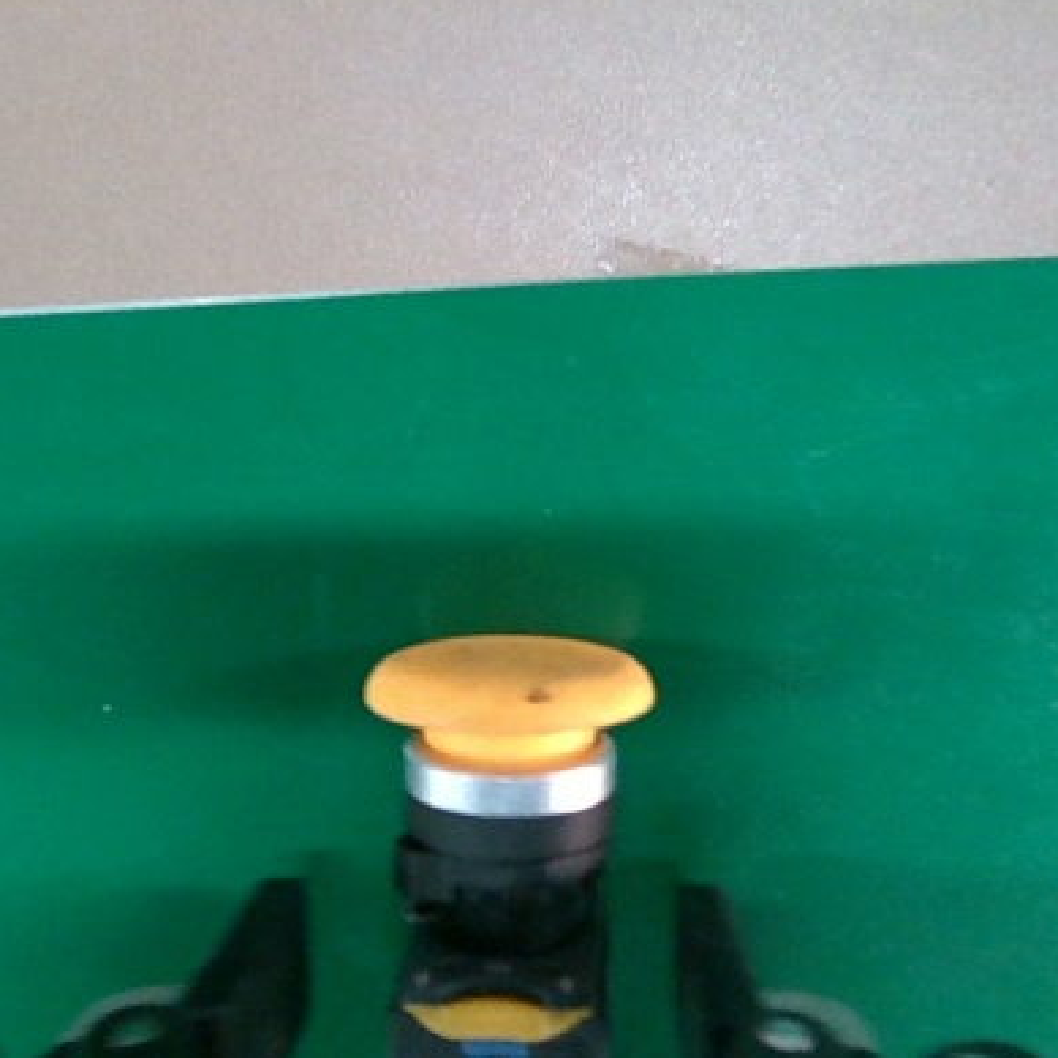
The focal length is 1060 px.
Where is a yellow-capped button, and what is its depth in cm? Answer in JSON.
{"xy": [509, 703], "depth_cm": 13.0}
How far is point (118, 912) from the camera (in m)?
0.166
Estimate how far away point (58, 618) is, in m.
0.159
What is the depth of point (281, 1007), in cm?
14.3
